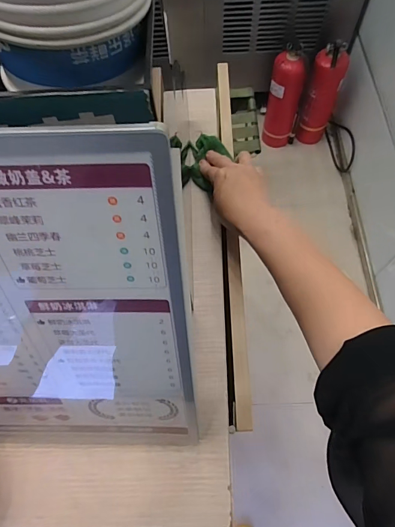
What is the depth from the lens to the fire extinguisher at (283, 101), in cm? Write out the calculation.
Edges: (293, 43), (276, 148)
Actual span parallel to the image plane ≈ 42.5 cm
Span in the image = √((293 - 276)² + (148 - 43)²) = 106 px
Focal length ≈ 360 px
Distance from the camera = focal length × actual span / span in the image = 360 × 42.5 / 106 = 144.3 cm
